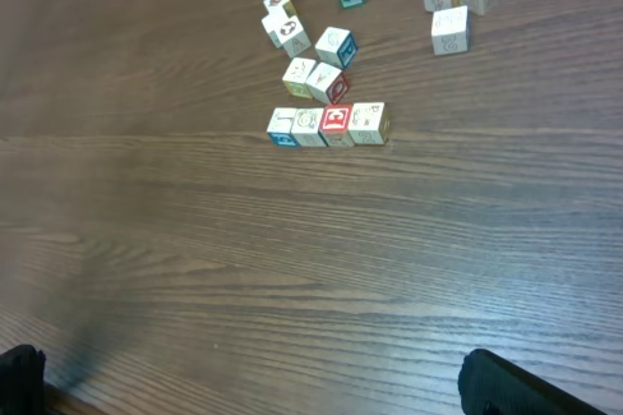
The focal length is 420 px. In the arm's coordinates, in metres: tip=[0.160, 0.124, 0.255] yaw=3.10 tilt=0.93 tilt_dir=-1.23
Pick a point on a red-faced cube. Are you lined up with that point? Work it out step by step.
Red-faced cube: at (336, 111)
Going straight down, the gripper lands at: (420, 390)
Error right in the picture: about -0.043 m
Error up in the picture: about 0.256 m
Picture right, in the arm's axes = (cos(yaw), sin(yaw)) = (cos(3.10), sin(3.10)) = (-0.999, 0.042)
Picture up, in the arm's axes = (-sin(yaw), cos(yaw)) = (-0.042, -0.999)
Move = error right * picture right + error up * picture up = -0.043 * (-0.999, 0.042) + 0.256 * (-0.042, -0.999) = (0.032, -0.258) m
Goal = tip + move = (0.160, 0.124) + (0.032, -0.258) = (0.192, -0.134) m
Distance to move = sqrt(0.032^2 + (-0.258)^2) = 0.260 m
Lined up (within 0.02 m)? 0.260 >= 0.02, so no
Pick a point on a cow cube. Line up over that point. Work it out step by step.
Cow cube: at (336, 46)
Going straight down, the gripper lands at: (420, 390)
Error right in the picture: about -0.037 m
Error up in the picture: about 0.342 m
Picture right, in the arm's axes = (cos(yaw), sin(yaw)) = (cos(3.10), sin(3.10)) = (-0.999, 0.042)
Picture up, in the arm's axes = (-sin(yaw), cos(yaw)) = (-0.042, -0.999)
Move = error right * picture right + error up * picture up = -0.037 * (-0.999, 0.042) + 0.342 * (-0.042, -0.999) = (0.023, -0.343) m
Goal = tip + move = (0.160, 0.124) + (0.023, -0.343) = (0.183, -0.219) m
Distance to move = sqrt(0.023^2 + (-0.343)^2) = 0.344 m
Lined up before moving (within 0.02 m)? 0.344 >= 0.02, so no
